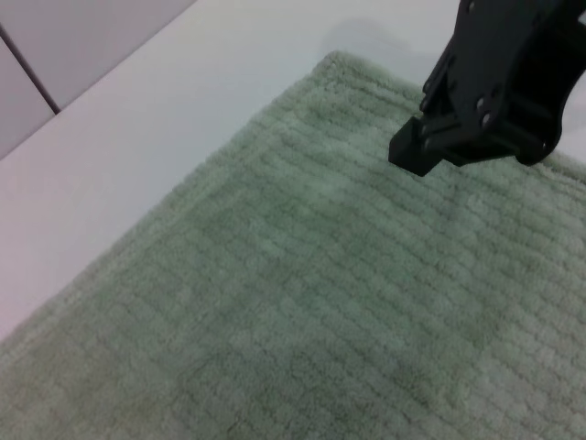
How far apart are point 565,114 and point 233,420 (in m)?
0.238

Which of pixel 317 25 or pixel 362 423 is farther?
pixel 317 25

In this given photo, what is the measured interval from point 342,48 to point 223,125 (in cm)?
9.4

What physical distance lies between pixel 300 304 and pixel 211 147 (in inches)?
4.71

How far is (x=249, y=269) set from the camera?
0.282m

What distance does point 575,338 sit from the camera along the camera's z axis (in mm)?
242

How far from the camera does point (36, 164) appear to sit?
13.81 inches

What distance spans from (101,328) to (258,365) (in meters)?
0.083

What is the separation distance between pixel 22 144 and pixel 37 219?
0.066m

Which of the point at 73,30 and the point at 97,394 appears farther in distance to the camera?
the point at 73,30

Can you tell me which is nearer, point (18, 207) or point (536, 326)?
point (536, 326)

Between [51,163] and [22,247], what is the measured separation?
60 millimetres

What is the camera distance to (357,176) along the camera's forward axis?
0.303 meters

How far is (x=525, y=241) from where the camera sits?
0.883 feet

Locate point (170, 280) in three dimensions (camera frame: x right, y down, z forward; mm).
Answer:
(-59, 30, 286)

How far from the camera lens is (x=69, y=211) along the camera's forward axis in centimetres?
32.6

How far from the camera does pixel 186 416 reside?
0.247m

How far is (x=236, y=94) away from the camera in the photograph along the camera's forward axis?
35.5 centimetres

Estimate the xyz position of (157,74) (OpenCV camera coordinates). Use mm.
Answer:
(-87, -99, 377)

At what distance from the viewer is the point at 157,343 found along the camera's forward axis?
268mm

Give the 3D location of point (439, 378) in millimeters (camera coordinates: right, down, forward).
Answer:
(66, 67, 241)
